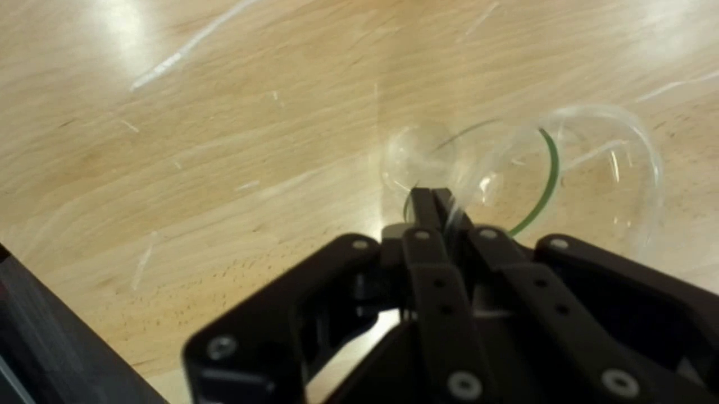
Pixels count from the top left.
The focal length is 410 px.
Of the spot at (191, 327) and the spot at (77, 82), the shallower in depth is the spot at (77, 82).
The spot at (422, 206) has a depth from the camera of 15.1cm.
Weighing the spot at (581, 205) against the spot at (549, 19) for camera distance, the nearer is the spot at (549, 19).
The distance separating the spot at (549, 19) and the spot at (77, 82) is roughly 25.7cm.
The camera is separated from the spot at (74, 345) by 173.7cm.
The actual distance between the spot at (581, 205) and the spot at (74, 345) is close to 208.4cm.
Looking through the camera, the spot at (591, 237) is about 27.1cm away.
